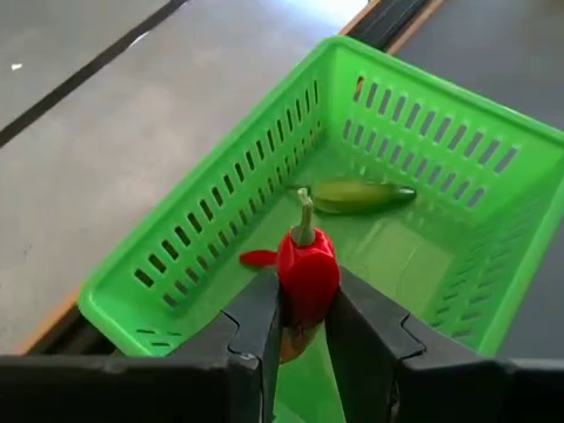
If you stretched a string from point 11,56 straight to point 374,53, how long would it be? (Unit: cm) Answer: ~192.8 cm.
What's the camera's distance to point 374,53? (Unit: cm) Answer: ~17.1 cm.
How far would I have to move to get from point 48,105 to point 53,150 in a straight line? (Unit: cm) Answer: ~23.8 cm.
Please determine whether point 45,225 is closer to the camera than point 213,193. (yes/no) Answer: No.
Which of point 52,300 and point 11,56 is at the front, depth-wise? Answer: Point 52,300.
